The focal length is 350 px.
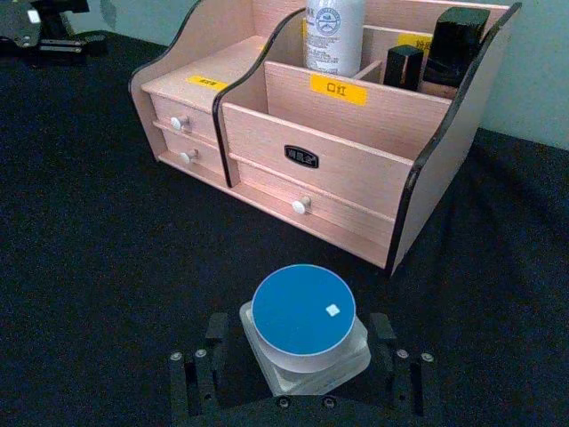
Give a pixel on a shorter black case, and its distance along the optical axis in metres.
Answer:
(405, 67), 0.252 metres

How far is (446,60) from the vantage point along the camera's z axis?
23.3 cm

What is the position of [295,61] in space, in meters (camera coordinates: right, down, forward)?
(0.013, -0.147, 0.338)

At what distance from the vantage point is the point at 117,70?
60.0 centimetres

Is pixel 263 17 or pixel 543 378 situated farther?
pixel 263 17

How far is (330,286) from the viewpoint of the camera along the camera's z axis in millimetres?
187

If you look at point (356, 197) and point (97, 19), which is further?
point (97, 19)

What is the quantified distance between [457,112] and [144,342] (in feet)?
0.83

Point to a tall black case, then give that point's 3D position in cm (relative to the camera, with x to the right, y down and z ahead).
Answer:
(454,50), at (11.3, -10.7, 22.7)

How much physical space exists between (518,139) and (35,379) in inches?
18.66

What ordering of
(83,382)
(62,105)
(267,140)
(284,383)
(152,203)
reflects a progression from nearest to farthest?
(284,383) < (83,382) < (267,140) < (152,203) < (62,105)

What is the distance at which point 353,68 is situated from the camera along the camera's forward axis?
0.28 m

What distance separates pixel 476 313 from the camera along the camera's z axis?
23.0 cm

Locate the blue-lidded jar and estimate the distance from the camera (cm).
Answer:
(303,310), 17.8 cm

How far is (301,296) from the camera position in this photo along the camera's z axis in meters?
0.18

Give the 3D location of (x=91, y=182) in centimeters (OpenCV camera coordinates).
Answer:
(-20.1, -3.3, 36.7)

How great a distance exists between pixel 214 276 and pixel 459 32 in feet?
0.77

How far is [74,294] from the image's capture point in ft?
0.87

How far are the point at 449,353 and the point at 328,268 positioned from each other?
97 mm

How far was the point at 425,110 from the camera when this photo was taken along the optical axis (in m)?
0.24
